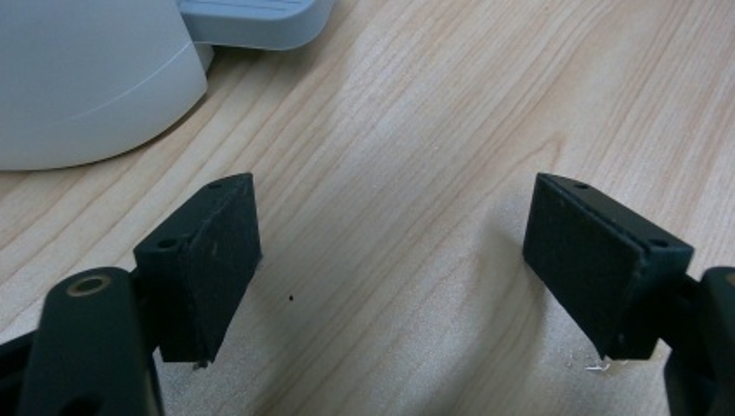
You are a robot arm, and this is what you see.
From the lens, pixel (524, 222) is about 10.7 cm away.
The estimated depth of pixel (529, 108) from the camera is 12.5 cm.
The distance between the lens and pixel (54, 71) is 8.6 cm.
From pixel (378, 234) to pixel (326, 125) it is 4.1 cm.
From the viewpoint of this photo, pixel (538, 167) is 11.5 cm away.
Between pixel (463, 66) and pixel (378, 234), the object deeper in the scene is pixel (463, 66).
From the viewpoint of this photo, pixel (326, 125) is 12.1 cm away.
